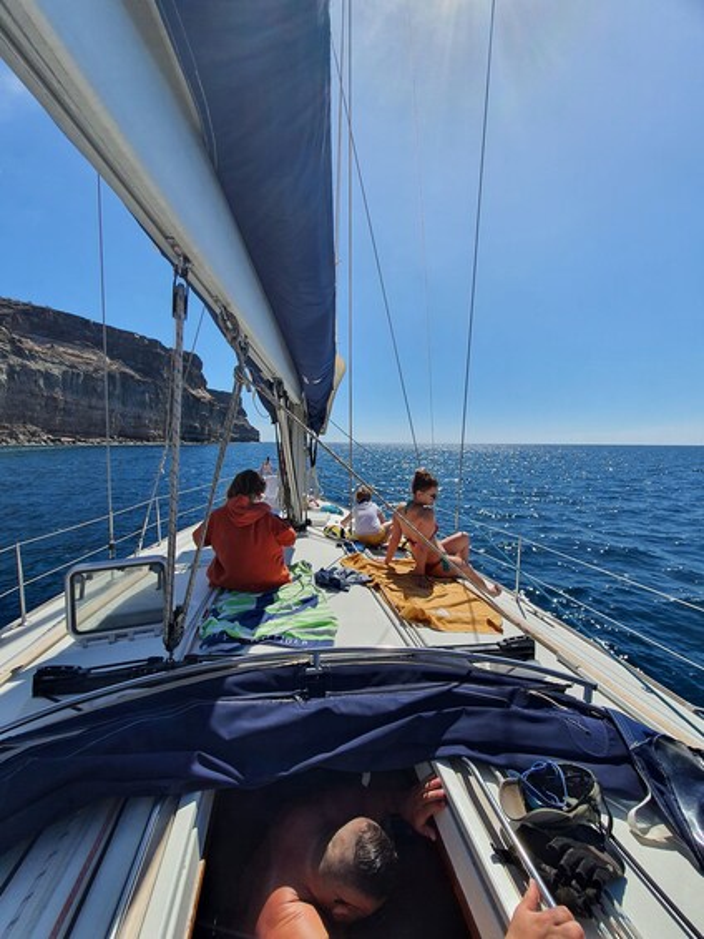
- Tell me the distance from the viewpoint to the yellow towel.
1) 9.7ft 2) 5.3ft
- 1
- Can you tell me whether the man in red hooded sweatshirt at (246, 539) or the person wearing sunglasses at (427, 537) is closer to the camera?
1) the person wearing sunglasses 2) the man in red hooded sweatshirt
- 2
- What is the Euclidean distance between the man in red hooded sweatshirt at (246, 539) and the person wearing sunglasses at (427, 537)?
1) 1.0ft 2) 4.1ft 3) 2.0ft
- 2
